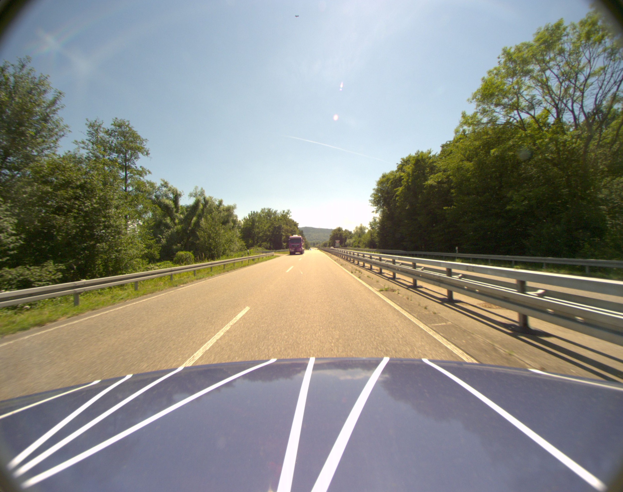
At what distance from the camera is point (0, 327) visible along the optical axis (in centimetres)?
499

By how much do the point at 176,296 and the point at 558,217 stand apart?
23857mm

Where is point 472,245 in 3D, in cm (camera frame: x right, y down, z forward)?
(1640, -33, 2242)

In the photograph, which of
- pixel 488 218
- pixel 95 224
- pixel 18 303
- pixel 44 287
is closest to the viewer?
pixel 18 303

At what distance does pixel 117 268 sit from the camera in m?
10.6

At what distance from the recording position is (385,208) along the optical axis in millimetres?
48292

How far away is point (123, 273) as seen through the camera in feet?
33.6

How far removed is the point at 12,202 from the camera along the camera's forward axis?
23.9ft

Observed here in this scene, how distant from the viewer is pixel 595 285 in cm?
848

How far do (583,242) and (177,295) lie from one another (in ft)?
80.1

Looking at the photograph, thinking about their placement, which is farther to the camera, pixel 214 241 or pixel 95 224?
pixel 214 241

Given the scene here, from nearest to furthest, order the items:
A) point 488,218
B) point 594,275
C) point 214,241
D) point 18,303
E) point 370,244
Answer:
point 18,303 < point 594,275 < point 488,218 < point 214,241 < point 370,244

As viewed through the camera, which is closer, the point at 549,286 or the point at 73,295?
the point at 73,295

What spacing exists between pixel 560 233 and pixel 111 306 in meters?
24.3

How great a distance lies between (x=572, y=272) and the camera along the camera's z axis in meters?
12.9

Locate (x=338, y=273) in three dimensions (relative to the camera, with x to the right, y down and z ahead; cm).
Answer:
(148, 145, 1271)

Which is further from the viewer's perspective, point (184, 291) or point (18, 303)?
point (184, 291)

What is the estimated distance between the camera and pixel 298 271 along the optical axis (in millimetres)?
14462

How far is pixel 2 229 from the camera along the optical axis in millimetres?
6297

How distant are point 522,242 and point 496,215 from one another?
2992 millimetres

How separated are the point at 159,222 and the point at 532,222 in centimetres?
5571

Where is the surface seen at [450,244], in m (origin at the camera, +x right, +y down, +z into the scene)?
(15.99, -0.42, 25.35)

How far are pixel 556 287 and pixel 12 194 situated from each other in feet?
62.8
